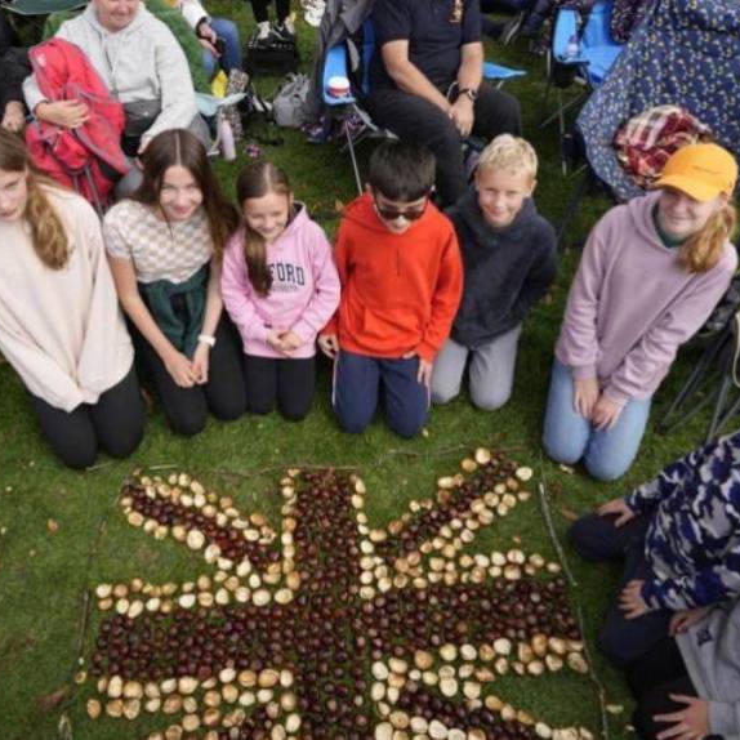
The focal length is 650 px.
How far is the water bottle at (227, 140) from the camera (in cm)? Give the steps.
Endpoints: (226, 114), (227, 161)
Physical size ~ 36.6 cm
Size in pixels = sqrt((227 - 226)**2 + (161 - 114)**2) = 47 px
Distance from the camera = focal length * physical size / size in pixels = 650 * 36.6 / 47 = 506.2 cm
